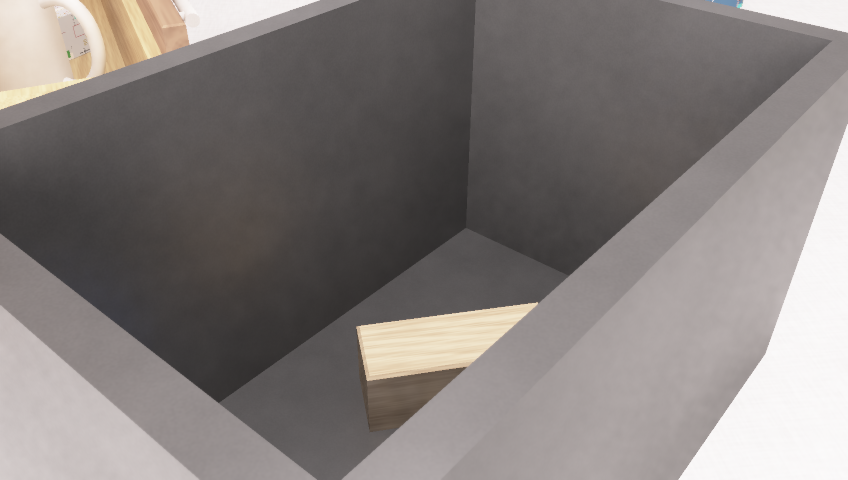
Estimate the distance that separates the spot at (310, 400) and the spot at (465, 105). Report lengths in centimeters. A rough figure will do. -> 18
Quick one: depth of the spot at (532, 250)? Report lengths in centimeters. A rough figure will do. -> 46
Looking at this photo, what's the depth of the spot at (465, 105)? Report lengths in centimeters. A rough figure will do. -> 44
